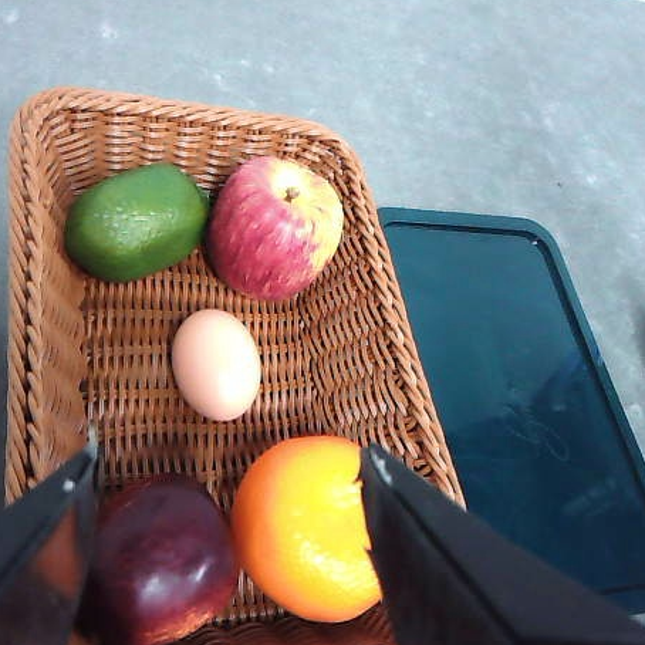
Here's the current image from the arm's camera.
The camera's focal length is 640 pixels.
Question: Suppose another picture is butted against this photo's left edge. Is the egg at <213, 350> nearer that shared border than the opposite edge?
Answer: yes

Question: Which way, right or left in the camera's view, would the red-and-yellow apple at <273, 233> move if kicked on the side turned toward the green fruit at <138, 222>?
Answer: right

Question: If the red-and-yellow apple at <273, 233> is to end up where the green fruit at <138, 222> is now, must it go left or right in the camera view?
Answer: left

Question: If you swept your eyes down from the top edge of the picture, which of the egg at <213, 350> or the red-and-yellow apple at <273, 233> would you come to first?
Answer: the red-and-yellow apple

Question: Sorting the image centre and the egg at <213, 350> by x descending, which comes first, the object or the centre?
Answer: the centre

